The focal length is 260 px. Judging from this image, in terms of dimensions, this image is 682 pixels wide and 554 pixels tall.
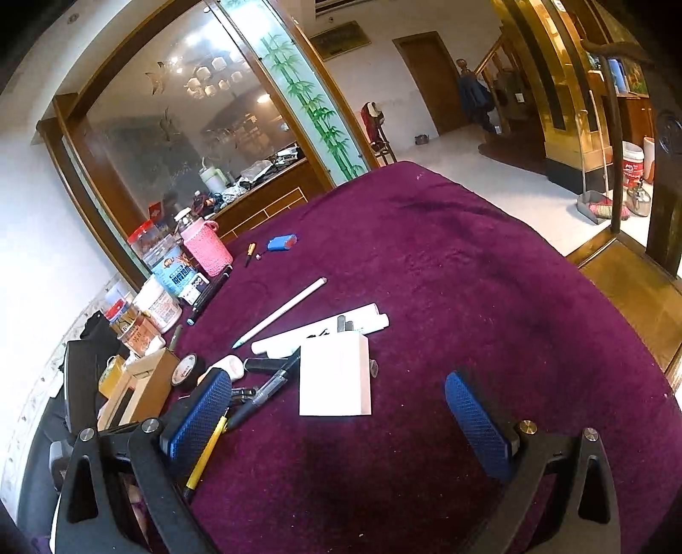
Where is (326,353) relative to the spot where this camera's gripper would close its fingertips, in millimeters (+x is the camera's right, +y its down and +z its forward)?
(-8, 4, 46)

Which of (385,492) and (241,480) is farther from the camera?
(241,480)

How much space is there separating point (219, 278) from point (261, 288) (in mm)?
187

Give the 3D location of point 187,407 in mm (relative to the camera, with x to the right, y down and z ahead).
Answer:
(-53, 40, 75)

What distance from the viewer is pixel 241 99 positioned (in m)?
1.033

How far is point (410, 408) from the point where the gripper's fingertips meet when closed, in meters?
0.066

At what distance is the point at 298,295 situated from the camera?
343mm

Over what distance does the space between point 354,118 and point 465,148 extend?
8.489ft

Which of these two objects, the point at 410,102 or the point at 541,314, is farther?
the point at 410,102

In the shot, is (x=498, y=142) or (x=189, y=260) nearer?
(x=189, y=260)

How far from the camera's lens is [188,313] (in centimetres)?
52.5

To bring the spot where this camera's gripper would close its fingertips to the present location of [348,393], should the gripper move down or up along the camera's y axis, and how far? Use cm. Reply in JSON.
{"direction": "down", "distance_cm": 2.6}

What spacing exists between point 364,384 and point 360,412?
19 mm

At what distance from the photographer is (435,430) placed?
135 mm

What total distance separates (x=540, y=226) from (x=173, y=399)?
1828 mm

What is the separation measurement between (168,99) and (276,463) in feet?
5.623

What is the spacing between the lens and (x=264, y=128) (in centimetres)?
114.6

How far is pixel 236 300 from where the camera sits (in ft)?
1.427

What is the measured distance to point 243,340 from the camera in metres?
0.312

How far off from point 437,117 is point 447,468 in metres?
5.028

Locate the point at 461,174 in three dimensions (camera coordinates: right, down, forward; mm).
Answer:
(1242, -1191, 2206)

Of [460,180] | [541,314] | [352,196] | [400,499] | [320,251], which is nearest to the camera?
[400,499]

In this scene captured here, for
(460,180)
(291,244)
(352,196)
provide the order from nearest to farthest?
(291,244), (352,196), (460,180)

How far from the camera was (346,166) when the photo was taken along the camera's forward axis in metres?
1.288

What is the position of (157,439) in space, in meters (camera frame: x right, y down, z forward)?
(-0.056, 0.045, 0.058)

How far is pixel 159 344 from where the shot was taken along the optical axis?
441mm

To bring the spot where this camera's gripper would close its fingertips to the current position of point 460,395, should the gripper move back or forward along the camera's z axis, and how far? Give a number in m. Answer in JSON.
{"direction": "back", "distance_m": 0.038}
